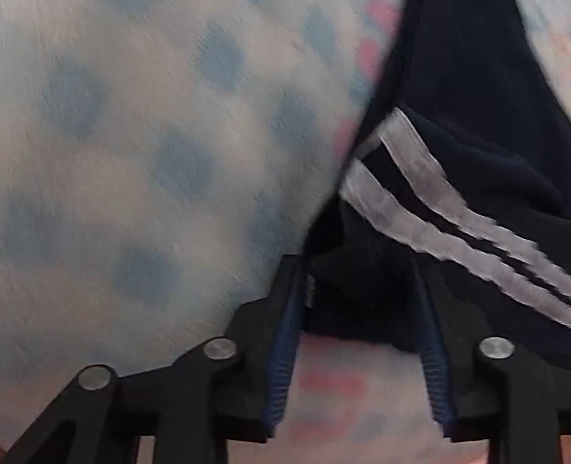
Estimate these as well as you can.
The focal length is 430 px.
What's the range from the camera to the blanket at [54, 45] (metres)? 0.069 m.
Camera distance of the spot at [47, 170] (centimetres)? 7.2 cm.
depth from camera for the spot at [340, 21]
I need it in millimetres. 120 mm.
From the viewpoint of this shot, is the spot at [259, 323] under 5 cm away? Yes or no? No.
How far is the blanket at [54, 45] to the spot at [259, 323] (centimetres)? 7.0 cm.
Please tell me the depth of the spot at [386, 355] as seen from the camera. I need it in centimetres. 13.2 cm.
